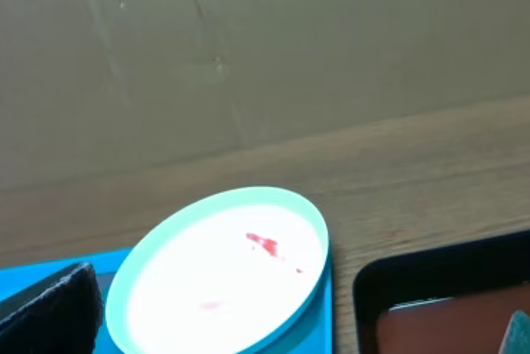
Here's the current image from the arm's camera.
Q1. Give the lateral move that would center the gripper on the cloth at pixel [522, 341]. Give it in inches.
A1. 4.4 in right.

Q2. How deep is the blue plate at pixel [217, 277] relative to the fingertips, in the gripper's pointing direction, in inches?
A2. Around 9.0 in.

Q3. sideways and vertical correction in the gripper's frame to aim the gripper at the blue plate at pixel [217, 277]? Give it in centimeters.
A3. 8.9 cm left and 21.6 cm down.

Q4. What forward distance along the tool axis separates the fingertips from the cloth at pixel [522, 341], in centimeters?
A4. Around 11.0 cm.

